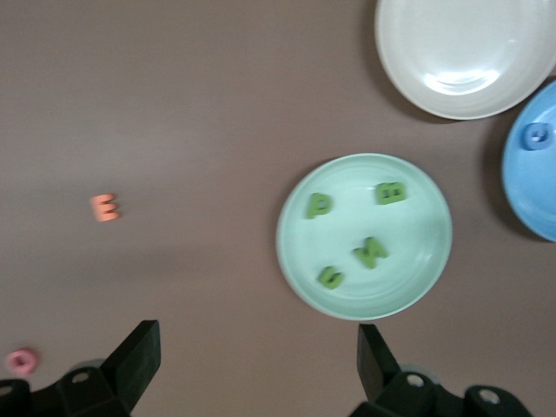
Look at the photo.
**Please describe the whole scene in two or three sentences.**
A mint-green plate bearing several green letter-shaped pieces rests on a plain brownish-grey surface, with a white plate and a blue plate partly visible to the right. An orange letter-shaped piece and a pink ring-shaped piece lie on the surface to the left. Two black gripper fingers extend into view from the bottom of the image.

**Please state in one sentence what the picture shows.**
The picture shows round plates and small coloured letter-shaped pieces on a brownish-grey surface, with black gripper fingers at the lower edge.

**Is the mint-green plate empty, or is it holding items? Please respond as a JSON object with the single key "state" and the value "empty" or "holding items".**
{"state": "holding items"}

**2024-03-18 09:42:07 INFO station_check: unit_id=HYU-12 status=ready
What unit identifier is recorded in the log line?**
The recorded unit identifier is HYU-12.

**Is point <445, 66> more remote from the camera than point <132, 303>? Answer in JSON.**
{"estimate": false}

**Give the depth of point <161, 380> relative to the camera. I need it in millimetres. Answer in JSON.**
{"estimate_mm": 453}

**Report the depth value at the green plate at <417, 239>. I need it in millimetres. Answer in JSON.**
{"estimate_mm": 406}

